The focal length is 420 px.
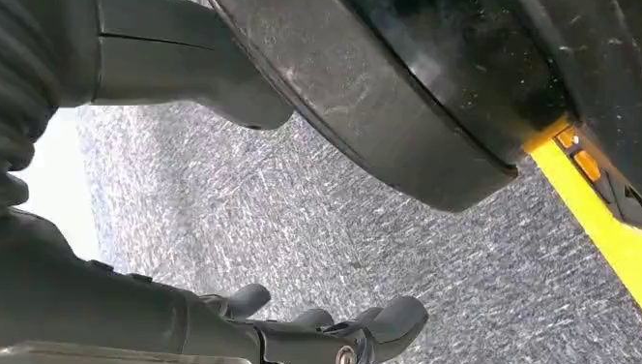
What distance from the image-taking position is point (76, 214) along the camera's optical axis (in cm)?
155.1

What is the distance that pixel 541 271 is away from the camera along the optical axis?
22.48 inches

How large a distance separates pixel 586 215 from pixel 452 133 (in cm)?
57.0

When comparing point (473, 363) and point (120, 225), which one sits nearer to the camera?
point (473, 363)

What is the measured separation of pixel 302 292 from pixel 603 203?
1.778ft

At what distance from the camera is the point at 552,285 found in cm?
55.9

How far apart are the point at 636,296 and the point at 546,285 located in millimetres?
98

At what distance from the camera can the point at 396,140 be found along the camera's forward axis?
0.083 meters

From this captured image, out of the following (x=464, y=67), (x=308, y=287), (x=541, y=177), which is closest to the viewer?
(x=464, y=67)

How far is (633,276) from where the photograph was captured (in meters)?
0.505

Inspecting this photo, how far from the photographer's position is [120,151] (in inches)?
56.24

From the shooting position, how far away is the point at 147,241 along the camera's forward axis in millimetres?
1255

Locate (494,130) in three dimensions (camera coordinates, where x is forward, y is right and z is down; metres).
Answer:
(0.083, 0.034, -0.010)

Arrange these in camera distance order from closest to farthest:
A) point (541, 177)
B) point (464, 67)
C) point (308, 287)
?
point (464, 67), point (541, 177), point (308, 287)

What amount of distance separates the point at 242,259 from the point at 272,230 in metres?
0.114

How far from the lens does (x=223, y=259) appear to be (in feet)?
3.324

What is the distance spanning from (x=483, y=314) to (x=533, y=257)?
0.357 feet

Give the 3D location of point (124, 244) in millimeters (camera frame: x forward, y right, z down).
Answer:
(1350, -645, 205)

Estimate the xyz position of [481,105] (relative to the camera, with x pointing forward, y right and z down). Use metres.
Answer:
(0.078, 0.030, -0.014)

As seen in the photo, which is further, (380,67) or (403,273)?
(403,273)

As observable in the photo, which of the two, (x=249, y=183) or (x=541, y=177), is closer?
(x=541, y=177)

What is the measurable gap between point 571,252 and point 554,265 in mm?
28

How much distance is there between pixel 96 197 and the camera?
150.8 cm
